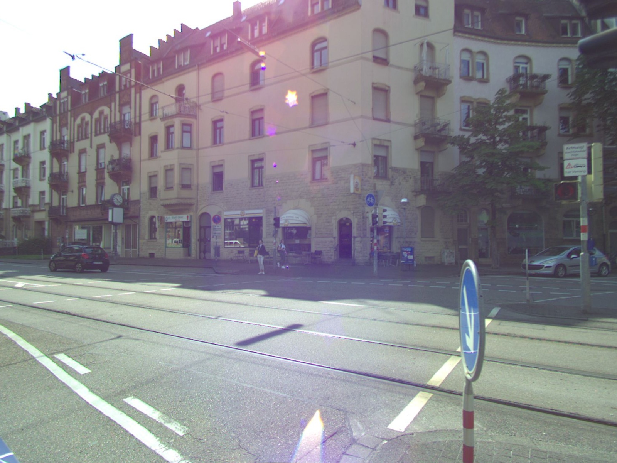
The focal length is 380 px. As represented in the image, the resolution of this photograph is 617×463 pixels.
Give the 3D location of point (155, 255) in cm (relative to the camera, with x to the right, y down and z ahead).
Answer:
(-1313, 200, 3201)

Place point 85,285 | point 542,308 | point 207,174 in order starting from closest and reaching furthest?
point 542,308, point 85,285, point 207,174

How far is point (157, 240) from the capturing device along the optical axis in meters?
31.9

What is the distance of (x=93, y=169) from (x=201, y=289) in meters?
32.6

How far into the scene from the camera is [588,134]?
2823 centimetres

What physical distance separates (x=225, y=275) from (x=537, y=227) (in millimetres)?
22959

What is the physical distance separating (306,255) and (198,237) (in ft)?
33.0

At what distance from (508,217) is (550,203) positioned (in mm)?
3368

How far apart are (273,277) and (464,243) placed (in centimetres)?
1517

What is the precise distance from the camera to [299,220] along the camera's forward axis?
78.3ft

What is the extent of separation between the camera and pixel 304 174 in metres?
24.7

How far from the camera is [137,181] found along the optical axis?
33557mm

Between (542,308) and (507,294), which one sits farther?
(507,294)

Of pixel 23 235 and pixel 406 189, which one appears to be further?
pixel 23 235

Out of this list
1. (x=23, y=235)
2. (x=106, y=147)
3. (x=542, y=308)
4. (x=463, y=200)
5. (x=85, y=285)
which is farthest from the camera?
(x=23, y=235)

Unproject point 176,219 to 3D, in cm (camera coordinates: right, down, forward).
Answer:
(-1070, -93, 3045)

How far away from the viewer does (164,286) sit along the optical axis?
12342 millimetres

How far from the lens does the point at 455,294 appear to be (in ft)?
36.3

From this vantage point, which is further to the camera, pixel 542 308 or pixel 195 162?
pixel 195 162

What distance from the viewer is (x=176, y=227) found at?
3651 cm

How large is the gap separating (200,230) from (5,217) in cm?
3589

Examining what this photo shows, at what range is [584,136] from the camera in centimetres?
2816

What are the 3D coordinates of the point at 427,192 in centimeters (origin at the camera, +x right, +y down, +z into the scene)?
(716, -231, 2396)
